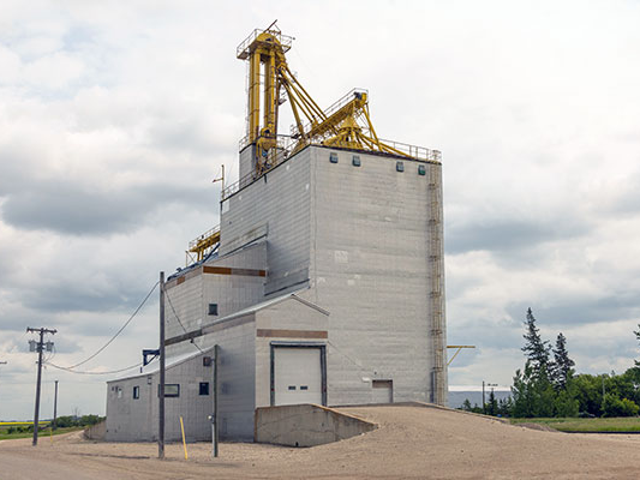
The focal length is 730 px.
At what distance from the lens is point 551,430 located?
1564 inches

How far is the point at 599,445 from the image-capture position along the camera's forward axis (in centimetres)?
2592

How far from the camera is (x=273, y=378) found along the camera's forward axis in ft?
146

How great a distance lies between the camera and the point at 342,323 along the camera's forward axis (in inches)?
1882

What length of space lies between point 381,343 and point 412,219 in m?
9.32

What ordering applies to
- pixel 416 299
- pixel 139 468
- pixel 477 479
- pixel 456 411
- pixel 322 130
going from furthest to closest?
1. pixel 322 130
2. pixel 416 299
3. pixel 456 411
4. pixel 139 468
5. pixel 477 479

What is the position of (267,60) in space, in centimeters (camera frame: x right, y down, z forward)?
(-471, -1600, 6503)

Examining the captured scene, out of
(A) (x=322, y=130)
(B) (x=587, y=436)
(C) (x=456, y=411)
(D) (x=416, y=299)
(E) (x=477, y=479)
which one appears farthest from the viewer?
(A) (x=322, y=130)

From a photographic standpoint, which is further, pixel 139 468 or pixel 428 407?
pixel 428 407

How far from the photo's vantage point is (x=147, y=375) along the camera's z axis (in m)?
49.1

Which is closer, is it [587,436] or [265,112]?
[587,436]

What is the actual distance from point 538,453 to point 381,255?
1034 inches

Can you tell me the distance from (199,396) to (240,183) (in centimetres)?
2144

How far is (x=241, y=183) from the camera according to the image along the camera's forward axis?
2481 inches

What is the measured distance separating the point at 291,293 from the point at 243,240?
1131 centimetres

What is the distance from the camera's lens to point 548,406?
223 ft

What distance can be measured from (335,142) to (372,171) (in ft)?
25.5

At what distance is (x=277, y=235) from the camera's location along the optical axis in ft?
176

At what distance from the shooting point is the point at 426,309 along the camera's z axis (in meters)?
50.8

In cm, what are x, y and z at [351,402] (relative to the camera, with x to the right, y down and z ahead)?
(199, 1038, 4661)

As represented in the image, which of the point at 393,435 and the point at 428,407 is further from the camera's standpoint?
the point at 428,407

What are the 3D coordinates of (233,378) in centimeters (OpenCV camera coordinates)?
(-554, 889, 4674)

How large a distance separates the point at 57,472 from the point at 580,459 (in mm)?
17377
